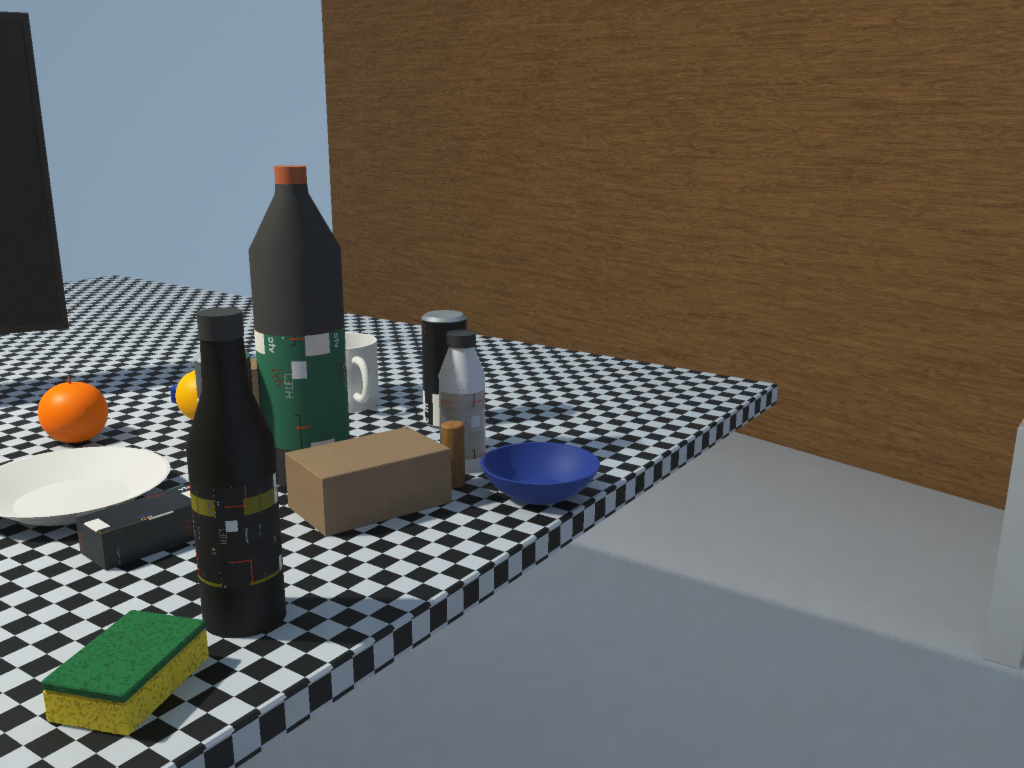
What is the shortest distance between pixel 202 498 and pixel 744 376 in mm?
3460

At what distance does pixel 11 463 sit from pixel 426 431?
0.433 metres

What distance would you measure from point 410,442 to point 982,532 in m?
2.698

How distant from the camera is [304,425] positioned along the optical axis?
0.935m

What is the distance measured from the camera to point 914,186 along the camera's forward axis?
3245 mm

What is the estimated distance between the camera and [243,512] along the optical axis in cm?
65.7

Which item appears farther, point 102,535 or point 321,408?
point 321,408

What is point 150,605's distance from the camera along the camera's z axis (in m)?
0.725

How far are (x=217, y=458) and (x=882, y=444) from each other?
3.266 metres

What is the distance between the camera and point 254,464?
65.4cm

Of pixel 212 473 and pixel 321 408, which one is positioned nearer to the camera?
pixel 212 473

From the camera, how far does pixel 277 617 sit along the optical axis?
69.6 centimetres

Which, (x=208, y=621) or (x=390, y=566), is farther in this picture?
(x=390, y=566)

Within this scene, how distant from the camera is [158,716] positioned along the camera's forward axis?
1.945 feet

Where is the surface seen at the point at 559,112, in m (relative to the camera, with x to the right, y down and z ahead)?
(0.220, -1.257, 4.415)

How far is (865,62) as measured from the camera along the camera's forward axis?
329.3 cm

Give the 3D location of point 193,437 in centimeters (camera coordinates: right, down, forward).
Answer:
(-21.7, 3.7, 65.1)
